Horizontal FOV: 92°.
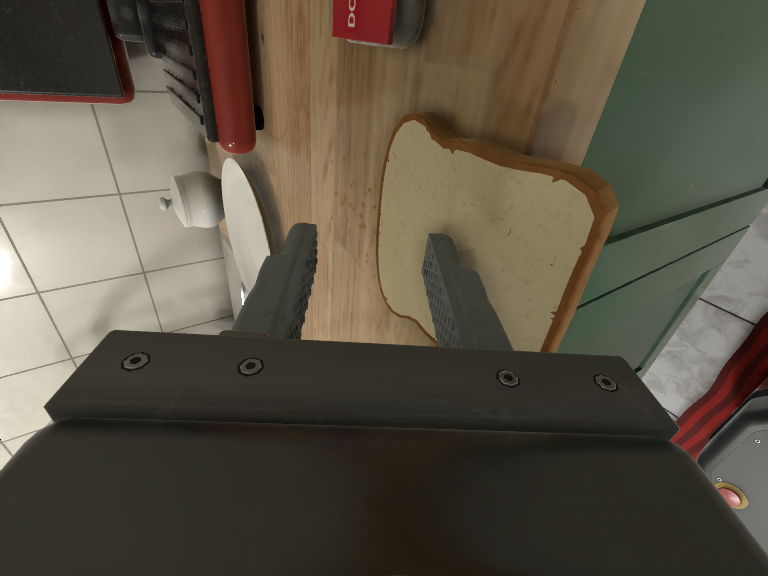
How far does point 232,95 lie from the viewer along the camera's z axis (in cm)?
32.1

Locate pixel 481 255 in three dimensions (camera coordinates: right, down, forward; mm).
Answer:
(40, -13, 152)

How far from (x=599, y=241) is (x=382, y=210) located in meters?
0.113

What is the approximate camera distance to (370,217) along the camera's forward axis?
0.241m

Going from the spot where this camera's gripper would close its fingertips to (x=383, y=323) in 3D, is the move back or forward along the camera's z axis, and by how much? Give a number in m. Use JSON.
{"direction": "forward", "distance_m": 0.099}

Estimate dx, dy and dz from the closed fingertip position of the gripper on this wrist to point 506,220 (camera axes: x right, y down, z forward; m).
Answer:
(0.051, -0.008, -0.025)

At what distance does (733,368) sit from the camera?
2.715ft

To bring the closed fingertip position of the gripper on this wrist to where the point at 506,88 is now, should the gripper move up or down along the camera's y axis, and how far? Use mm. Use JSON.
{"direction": "up", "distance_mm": 57}

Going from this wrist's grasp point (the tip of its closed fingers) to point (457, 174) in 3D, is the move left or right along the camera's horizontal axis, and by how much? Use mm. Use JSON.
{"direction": "right", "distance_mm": 36}

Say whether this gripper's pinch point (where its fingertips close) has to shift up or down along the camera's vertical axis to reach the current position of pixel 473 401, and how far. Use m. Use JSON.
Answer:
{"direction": "down", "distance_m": 0.039}

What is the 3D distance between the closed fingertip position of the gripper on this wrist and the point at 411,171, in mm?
44

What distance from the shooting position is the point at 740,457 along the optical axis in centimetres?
64.8

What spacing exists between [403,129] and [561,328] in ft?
0.367

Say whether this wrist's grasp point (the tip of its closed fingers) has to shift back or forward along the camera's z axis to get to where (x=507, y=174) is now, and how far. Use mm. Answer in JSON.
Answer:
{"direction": "back", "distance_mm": 31}

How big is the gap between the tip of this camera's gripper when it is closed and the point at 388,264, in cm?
5.0

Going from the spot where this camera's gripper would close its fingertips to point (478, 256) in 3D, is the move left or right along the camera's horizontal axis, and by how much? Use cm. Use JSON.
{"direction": "right", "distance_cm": 4.5}

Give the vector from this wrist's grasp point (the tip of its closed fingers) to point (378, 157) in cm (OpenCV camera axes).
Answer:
(0.2, -6.0, 5.5)

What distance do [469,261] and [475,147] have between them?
0.150 feet

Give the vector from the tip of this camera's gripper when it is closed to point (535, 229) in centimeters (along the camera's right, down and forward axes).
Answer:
(5.9, -0.3, -3.2)

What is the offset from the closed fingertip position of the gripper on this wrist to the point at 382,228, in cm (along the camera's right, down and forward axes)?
(0.5, -1.6, 4.6)
